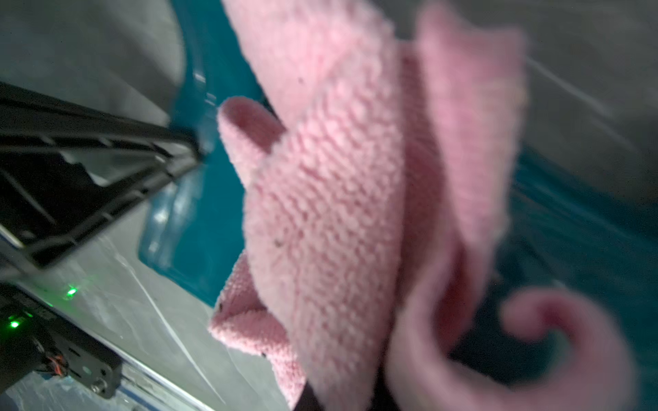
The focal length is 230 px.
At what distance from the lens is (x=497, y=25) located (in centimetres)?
8.2

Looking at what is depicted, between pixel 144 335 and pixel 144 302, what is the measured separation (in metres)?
0.042

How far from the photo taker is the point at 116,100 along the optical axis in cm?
13.0

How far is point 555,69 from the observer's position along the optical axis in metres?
0.083

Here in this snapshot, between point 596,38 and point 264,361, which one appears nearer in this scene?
point 596,38

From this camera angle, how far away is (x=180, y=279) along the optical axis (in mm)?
164

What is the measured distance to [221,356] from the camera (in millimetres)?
190

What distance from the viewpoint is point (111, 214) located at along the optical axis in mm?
105

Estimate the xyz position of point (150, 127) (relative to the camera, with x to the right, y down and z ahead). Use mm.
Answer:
(-87, -32, 107)

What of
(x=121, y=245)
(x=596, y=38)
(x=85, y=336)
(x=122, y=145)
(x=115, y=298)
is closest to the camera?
(x=596, y=38)

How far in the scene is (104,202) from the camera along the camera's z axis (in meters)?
0.101

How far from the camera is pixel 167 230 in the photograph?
0.485 feet

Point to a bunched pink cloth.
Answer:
(331, 199)

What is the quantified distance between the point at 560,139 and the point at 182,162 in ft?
0.546

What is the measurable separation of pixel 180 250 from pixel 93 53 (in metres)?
0.112

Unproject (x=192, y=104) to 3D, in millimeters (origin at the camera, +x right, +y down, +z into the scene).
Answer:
(-74, -46, 118)

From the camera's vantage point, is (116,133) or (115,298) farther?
(115,298)

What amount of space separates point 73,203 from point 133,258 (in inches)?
3.64

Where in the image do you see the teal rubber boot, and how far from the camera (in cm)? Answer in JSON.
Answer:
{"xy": [194, 220], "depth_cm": 13.8}
